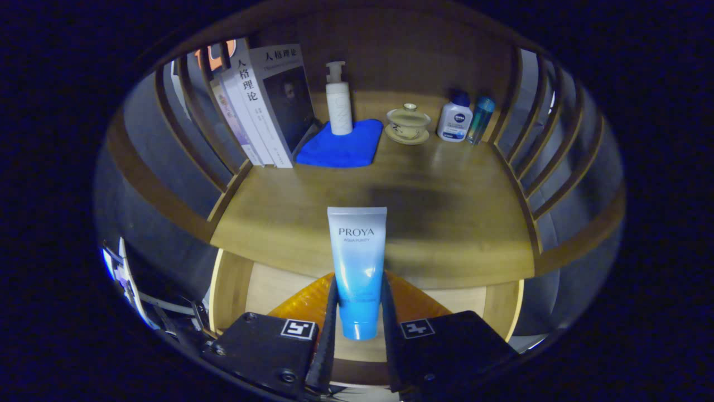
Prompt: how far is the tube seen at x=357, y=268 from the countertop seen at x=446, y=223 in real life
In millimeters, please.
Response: 160 millimetres.

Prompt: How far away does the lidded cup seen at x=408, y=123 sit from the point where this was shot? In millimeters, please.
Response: 278 millimetres.

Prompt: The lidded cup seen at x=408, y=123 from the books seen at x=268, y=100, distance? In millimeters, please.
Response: 234 millimetres.

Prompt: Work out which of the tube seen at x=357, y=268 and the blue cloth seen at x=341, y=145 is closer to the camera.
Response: The tube.

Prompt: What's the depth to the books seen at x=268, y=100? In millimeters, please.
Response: 188 millimetres.

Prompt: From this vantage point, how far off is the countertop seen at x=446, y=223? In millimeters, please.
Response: 225 millimetres.

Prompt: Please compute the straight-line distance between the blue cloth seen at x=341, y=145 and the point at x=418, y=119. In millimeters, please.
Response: 152 millimetres.

